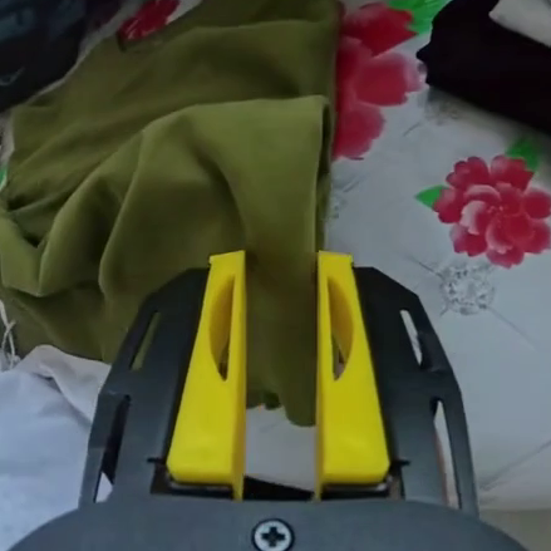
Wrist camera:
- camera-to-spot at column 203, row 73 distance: 33.0 centimetres
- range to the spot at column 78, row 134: 46.3 centimetres
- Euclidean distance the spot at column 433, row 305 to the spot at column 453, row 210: 7.4 centimetres
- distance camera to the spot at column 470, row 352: 22.3 centimetres
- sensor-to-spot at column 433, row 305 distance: 24.0 centimetres
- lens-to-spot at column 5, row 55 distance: 57.2 centimetres
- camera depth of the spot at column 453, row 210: 24.7 centimetres
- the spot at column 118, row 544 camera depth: 4.3 centimetres
